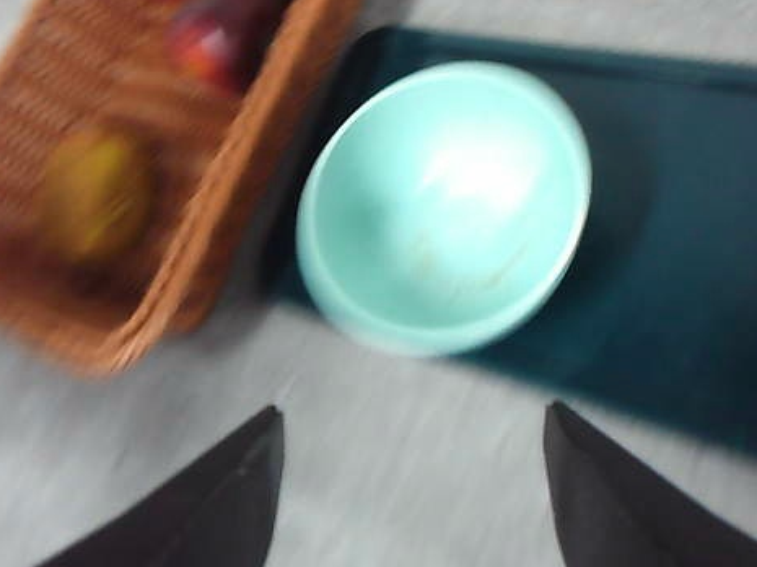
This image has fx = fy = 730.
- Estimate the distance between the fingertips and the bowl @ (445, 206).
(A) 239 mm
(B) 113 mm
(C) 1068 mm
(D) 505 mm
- (A)
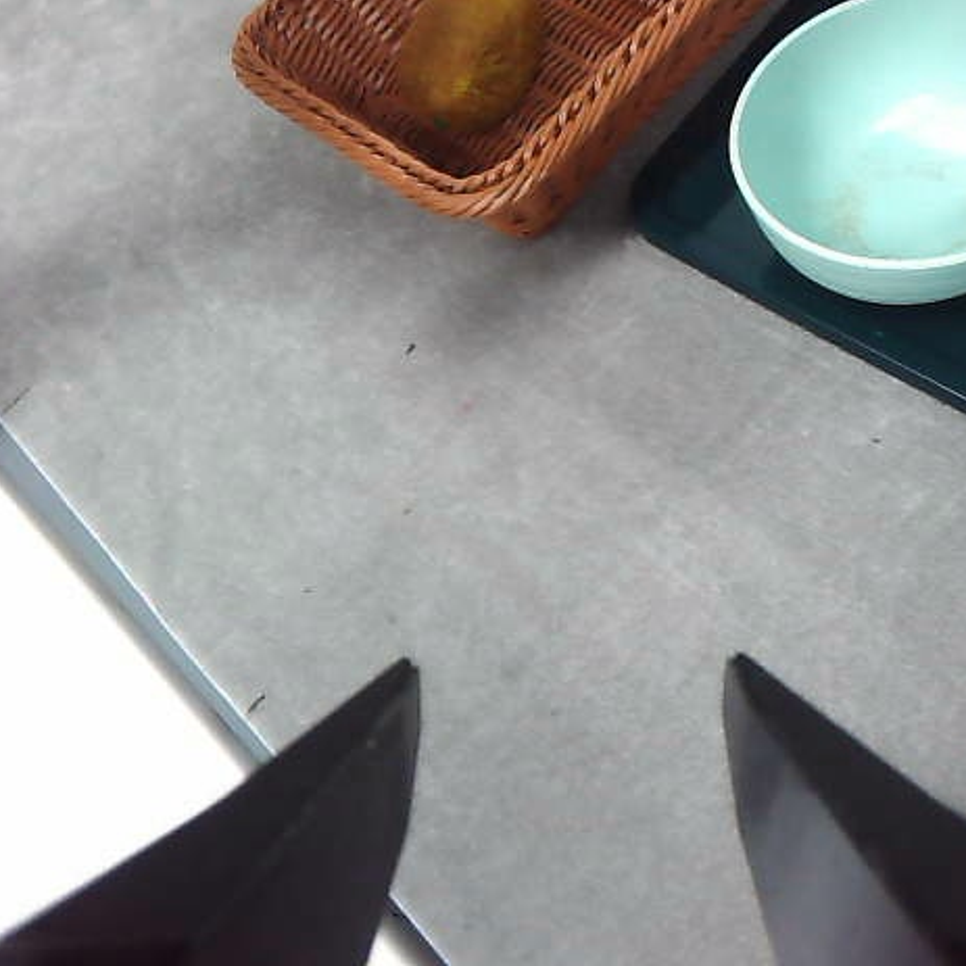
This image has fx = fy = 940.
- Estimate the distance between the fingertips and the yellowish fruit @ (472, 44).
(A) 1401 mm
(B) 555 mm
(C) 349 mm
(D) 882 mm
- (C)
